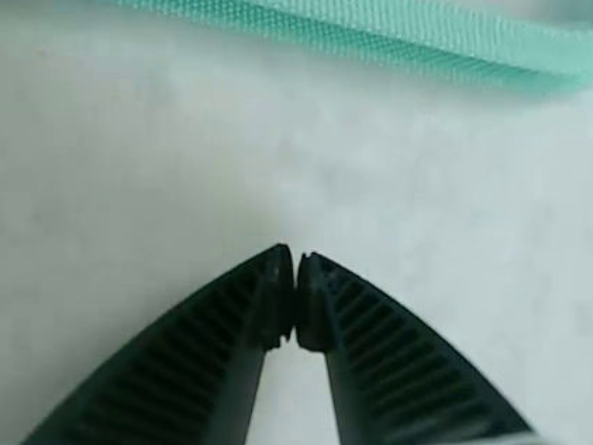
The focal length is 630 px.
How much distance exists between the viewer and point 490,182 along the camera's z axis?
0.471 feet

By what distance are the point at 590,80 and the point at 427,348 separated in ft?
0.274

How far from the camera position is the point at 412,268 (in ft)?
0.467

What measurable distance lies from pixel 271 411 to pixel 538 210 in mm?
76

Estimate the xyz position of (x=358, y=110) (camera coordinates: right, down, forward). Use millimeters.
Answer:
(14, -25, 142)

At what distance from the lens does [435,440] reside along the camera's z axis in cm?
8.5

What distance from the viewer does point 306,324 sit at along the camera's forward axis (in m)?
0.125

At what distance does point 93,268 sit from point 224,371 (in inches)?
1.94

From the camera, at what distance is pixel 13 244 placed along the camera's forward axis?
0.450 ft

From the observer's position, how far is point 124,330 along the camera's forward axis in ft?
0.454

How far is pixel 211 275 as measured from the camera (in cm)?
14.0

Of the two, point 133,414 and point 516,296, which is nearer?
point 133,414

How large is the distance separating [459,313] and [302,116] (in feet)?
0.188

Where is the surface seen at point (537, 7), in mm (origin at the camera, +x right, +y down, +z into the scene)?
(57, -51, 146)

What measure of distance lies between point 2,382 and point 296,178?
0.074 m

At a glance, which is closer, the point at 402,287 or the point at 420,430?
the point at 420,430

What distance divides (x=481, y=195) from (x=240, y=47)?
0.064 meters

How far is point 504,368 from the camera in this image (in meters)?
0.145

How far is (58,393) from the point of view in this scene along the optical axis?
137mm

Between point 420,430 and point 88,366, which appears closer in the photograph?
point 420,430

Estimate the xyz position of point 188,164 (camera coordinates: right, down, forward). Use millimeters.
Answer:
(-24, -13, 140)
